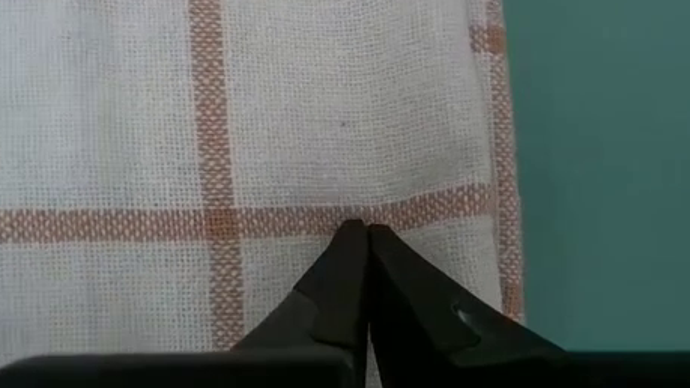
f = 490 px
(1) What's the camera's distance to the surface at (x=191, y=244)? A rough figure will do.
Solution: 11cm.
(2) Report the depth value at the surface at (x=478, y=304). A rough figure will do.
Solution: 7cm.
(3) The surface at (x=360, y=164) — depth? A rough figure will do.
Solution: 12cm.
(4) For this image, determine the depth of the surface at (x=299, y=182). A rough figure will do.
Solution: 11cm.
(5) At what distance from the camera does the surface at (x=182, y=95) appear? A rough figure will do.
Solution: 11cm.
